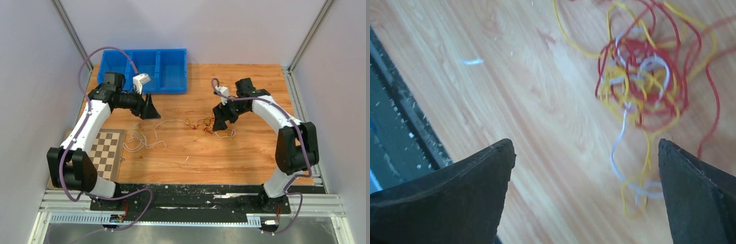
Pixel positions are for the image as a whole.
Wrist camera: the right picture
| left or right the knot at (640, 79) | right |
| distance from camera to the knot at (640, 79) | 22.8 cm |
